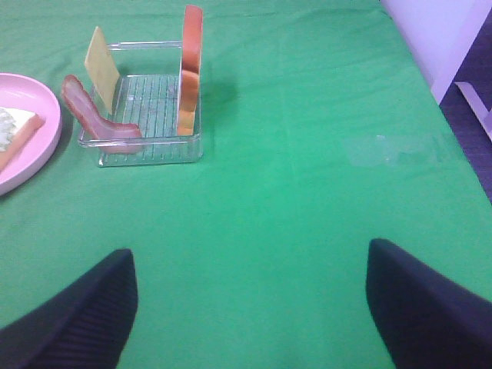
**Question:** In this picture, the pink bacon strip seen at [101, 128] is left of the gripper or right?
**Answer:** left

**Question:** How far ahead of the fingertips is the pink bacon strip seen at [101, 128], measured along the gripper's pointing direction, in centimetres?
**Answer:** 34.0

